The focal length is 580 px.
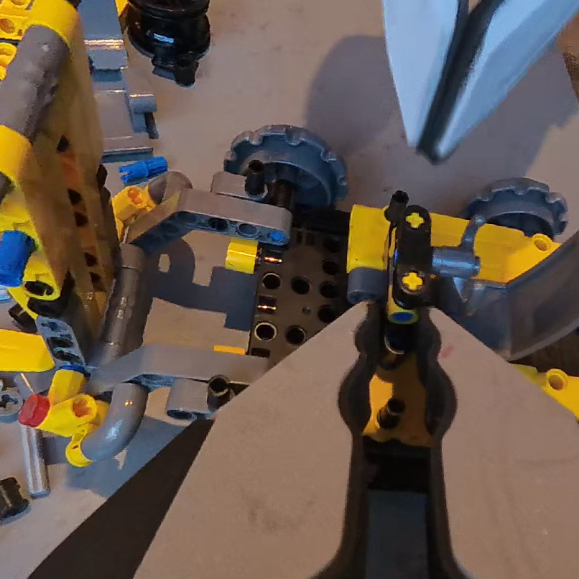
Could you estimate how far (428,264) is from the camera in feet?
0.426

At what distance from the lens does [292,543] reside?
72 mm

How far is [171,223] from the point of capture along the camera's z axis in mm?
169

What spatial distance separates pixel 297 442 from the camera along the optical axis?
0.292 feet

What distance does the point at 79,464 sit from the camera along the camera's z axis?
15.1 cm
